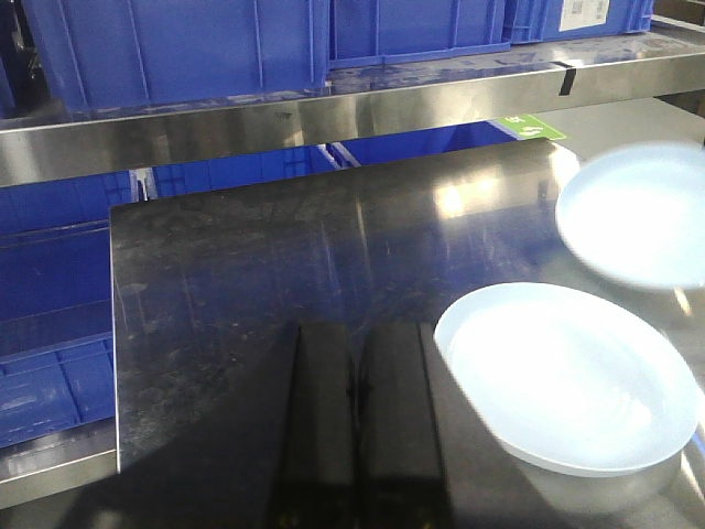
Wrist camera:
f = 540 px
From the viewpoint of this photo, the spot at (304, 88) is 25.6 in away.
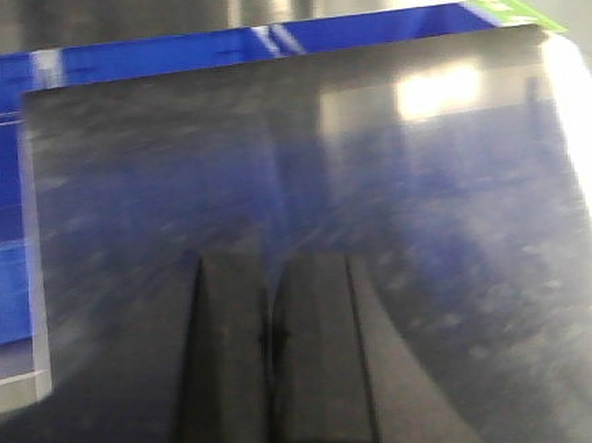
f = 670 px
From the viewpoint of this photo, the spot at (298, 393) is 3.3 in away.
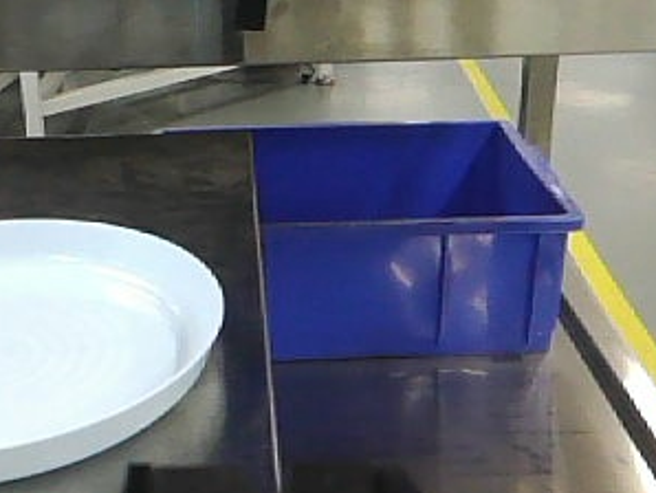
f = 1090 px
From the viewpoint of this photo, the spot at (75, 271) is 18.2 in away.
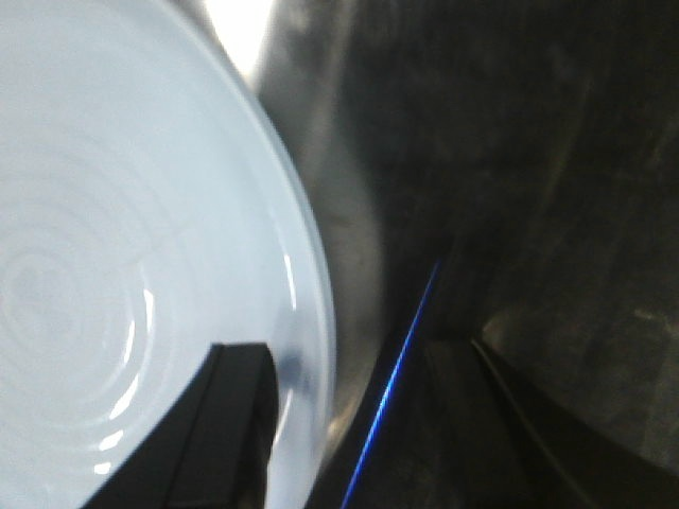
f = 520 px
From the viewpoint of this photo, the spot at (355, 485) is 5.1 in away.
